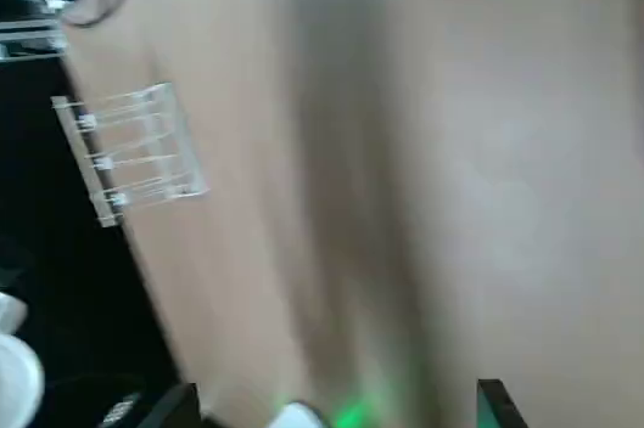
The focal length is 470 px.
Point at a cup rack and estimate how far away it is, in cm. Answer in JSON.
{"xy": [129, 141], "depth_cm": 112.7}
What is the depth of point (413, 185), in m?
0.605
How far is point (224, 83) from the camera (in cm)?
79.3
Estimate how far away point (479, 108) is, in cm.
50.8
